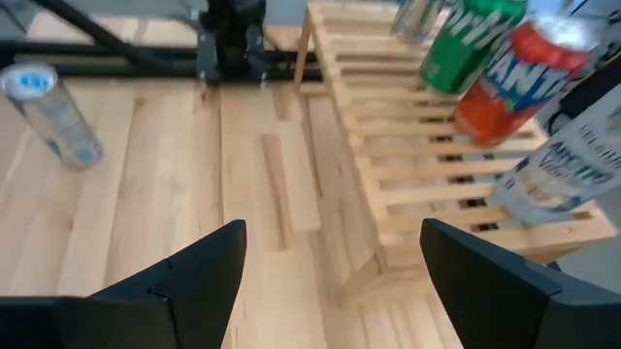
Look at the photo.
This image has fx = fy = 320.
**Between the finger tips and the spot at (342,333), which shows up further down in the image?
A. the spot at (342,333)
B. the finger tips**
A.

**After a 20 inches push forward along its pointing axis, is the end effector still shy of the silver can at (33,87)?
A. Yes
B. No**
B.

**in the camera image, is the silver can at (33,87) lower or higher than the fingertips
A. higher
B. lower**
A.

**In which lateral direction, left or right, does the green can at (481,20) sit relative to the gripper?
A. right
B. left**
A.

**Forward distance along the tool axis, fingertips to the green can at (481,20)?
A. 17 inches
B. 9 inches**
B.

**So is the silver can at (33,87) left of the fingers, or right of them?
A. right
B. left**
B.

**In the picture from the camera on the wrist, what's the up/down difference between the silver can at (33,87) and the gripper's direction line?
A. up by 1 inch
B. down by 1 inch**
A.

